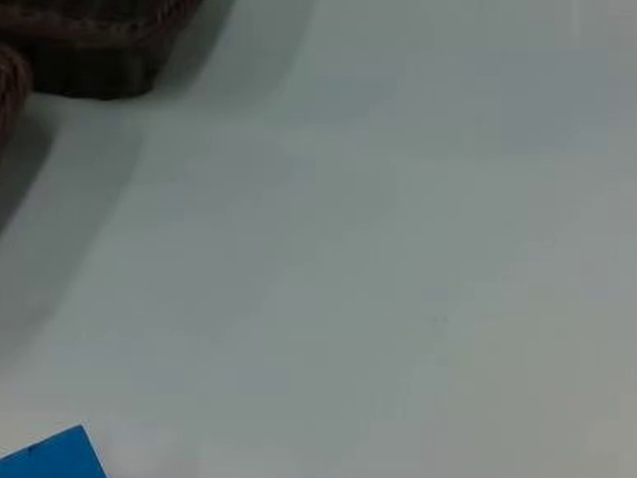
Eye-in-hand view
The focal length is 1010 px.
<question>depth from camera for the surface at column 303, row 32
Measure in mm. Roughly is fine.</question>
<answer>642 millimetres</answer>
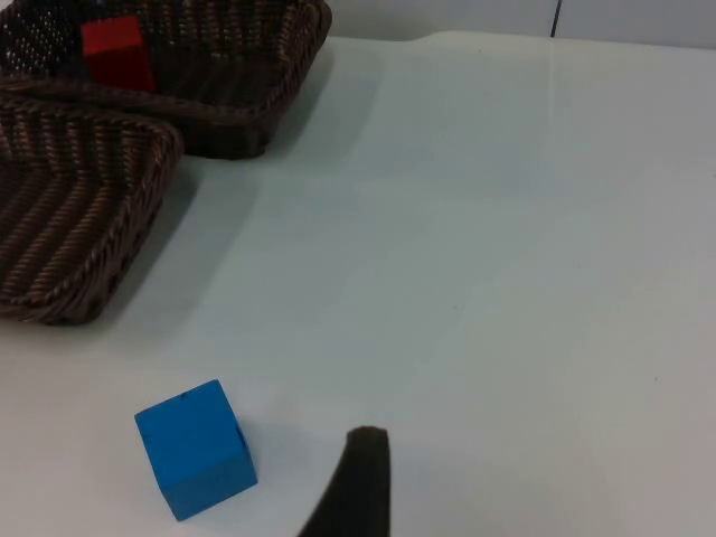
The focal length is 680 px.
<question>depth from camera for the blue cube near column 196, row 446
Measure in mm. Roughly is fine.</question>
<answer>371 millimetres</answer>
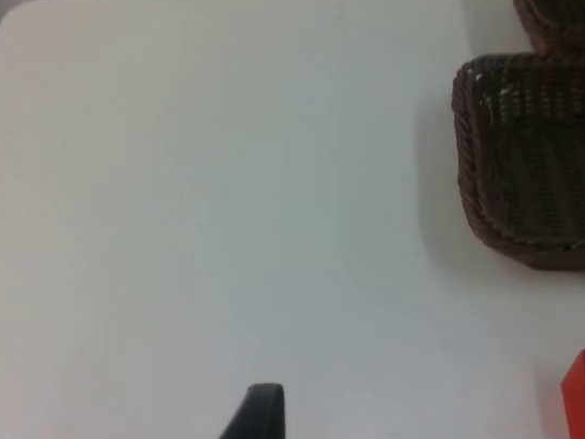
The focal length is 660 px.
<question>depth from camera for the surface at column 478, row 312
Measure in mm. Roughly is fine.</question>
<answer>453 millimetres</answer>
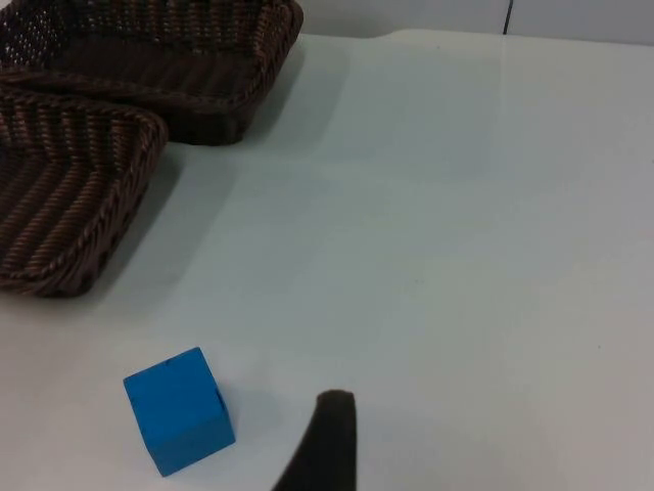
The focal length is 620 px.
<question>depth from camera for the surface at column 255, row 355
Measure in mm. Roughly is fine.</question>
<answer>447 millimetres</answer>
